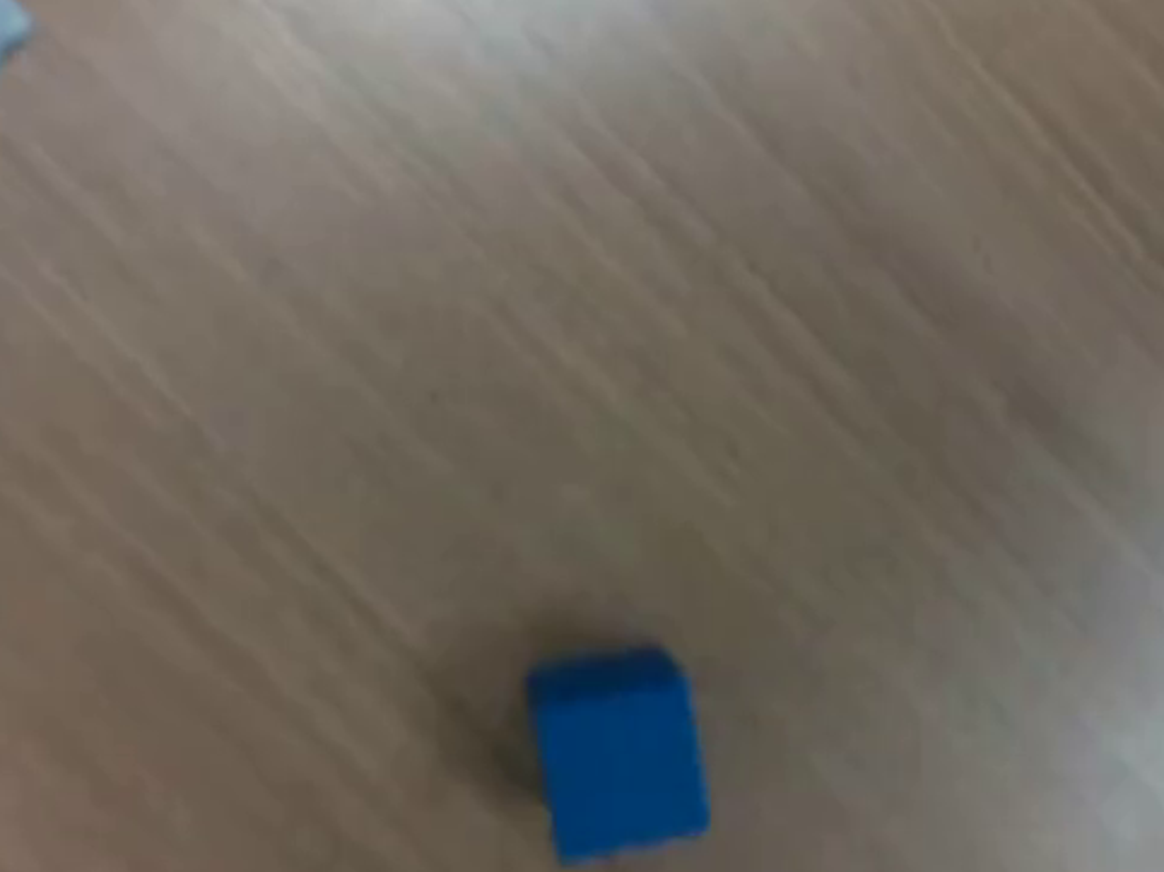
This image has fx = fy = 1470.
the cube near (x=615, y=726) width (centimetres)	2.5
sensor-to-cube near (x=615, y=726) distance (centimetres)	23.3
